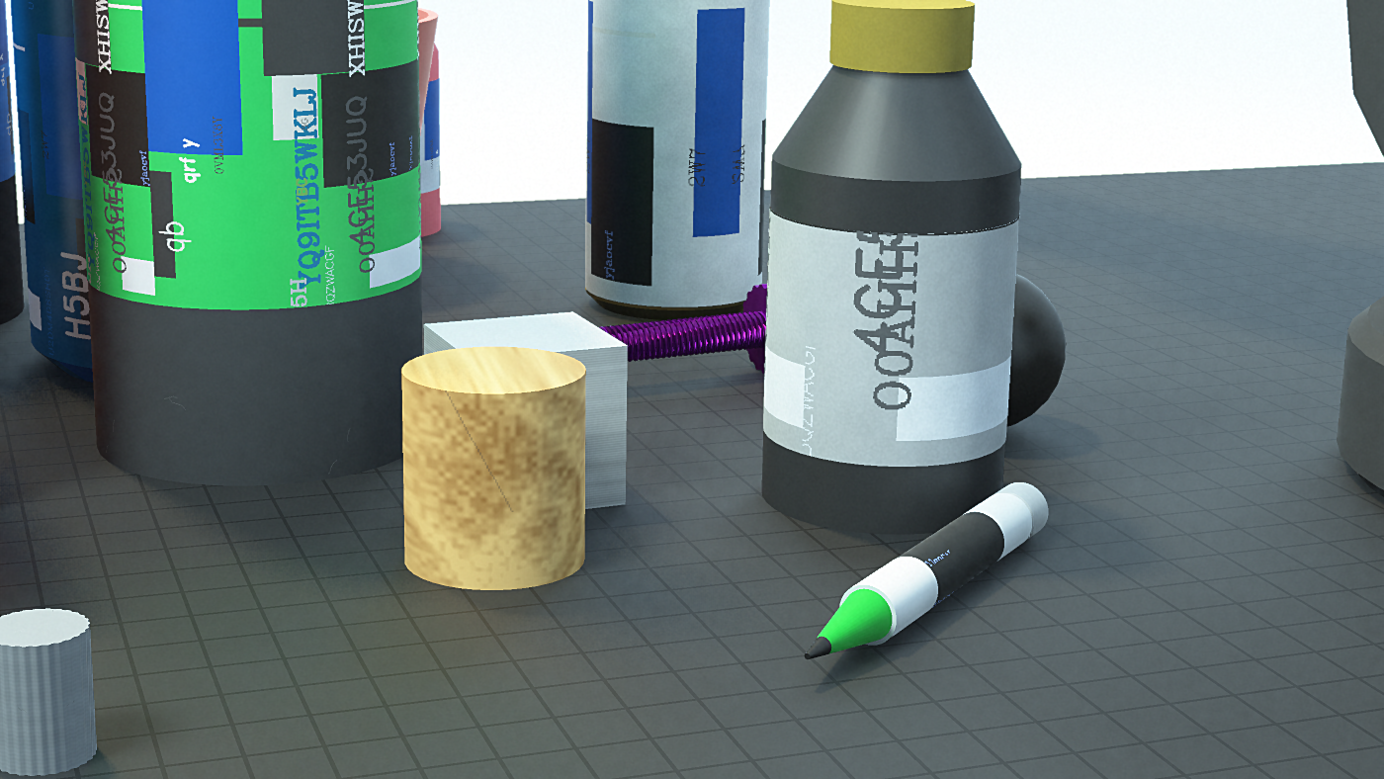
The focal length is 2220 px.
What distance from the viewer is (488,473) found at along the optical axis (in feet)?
1.39

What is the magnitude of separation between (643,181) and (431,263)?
0.11 m

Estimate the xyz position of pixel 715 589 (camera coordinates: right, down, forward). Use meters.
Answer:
(0.005, 0.039, 0.433)

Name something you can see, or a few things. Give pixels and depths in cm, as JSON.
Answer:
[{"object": "marker", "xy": [932, 569], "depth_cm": 41.8}, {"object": "cylinder", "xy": [493, 467], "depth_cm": 42.4}]

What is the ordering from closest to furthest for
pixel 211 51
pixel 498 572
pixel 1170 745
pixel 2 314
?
pixel 1170 745 < pixel 498 572 < pixel 211 51 < pixel 2 314

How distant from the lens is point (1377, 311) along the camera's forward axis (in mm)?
521

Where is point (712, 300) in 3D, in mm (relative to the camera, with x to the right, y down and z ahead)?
(6, -26, 643)

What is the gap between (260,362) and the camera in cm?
48.3

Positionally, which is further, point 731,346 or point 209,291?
point 731,346

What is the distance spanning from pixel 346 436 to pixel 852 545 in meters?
0.12

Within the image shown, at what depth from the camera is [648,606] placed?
424 mm

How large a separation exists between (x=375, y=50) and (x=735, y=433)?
128 millimetres

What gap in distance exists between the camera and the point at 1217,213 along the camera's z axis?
0.83 m

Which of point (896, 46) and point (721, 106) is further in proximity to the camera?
point (721, 106)

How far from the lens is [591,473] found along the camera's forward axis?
0.48 m

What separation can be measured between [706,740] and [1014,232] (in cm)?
15.1

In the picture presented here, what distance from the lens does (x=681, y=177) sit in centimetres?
63.1

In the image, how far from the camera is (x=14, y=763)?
34.8 cm
